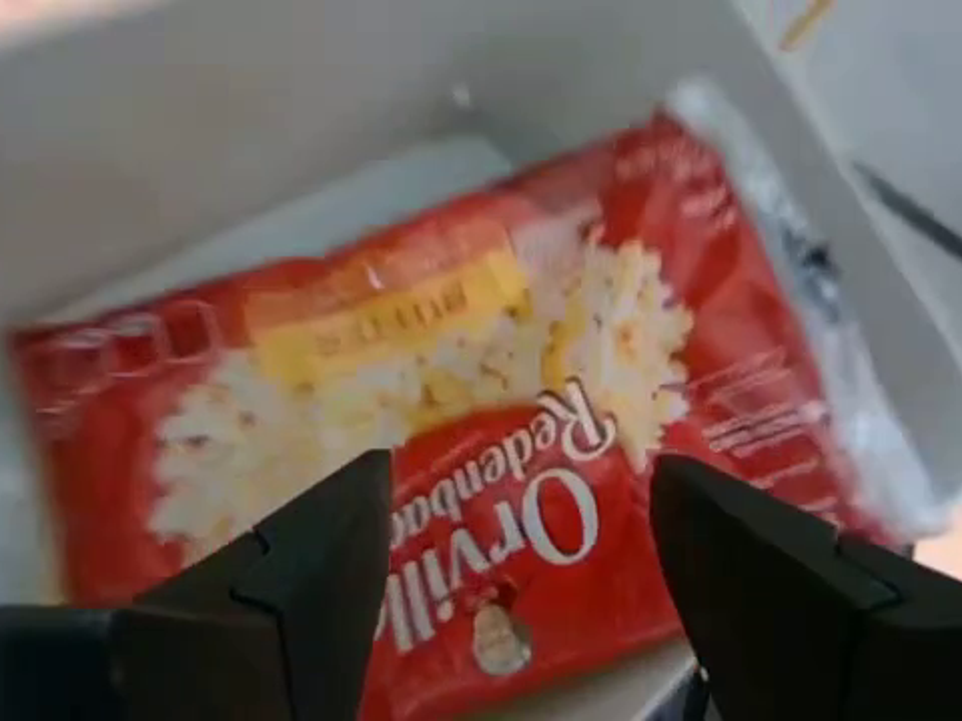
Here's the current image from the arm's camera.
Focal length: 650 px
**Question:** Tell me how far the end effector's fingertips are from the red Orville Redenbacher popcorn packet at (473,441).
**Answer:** 2.0 centimeters

